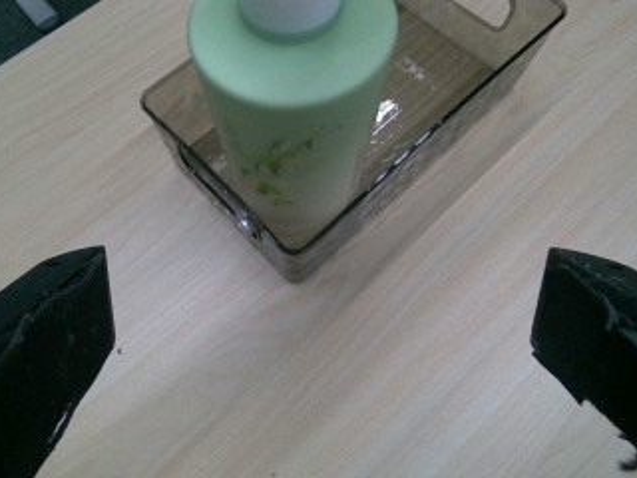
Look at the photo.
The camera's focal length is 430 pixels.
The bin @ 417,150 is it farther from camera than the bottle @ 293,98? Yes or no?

yes

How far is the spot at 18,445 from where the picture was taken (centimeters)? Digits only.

5.8

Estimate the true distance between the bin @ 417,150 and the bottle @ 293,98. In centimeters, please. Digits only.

13.5

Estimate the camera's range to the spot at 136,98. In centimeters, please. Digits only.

36.5

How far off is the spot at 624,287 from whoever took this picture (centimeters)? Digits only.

7.5

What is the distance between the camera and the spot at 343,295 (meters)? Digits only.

0.312

